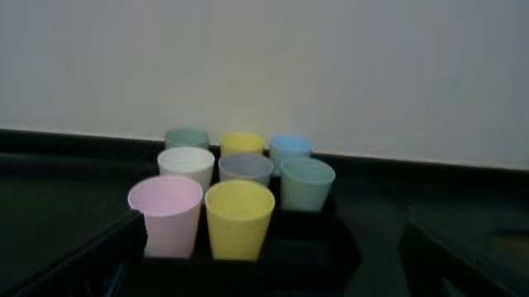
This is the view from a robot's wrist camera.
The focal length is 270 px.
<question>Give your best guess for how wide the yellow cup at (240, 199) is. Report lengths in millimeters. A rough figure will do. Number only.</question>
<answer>63</answer>
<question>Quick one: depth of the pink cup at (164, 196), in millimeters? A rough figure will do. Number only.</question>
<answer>313</answer>
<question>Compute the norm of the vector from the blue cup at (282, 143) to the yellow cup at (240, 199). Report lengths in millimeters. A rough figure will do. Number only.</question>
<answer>176</answer>
